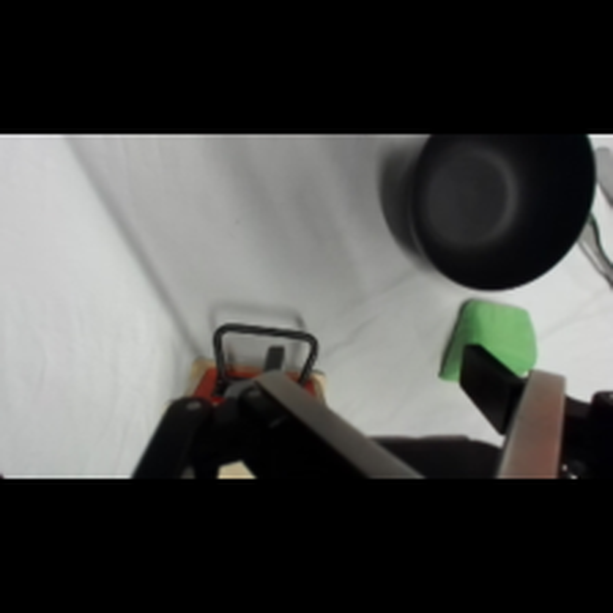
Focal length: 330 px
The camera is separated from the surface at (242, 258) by 358 mm.
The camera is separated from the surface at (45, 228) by 333 mm.
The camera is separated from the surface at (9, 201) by 324 mm.
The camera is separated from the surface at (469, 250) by 371 mm.
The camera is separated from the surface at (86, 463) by 391 mm.
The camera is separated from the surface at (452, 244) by 370 mm.
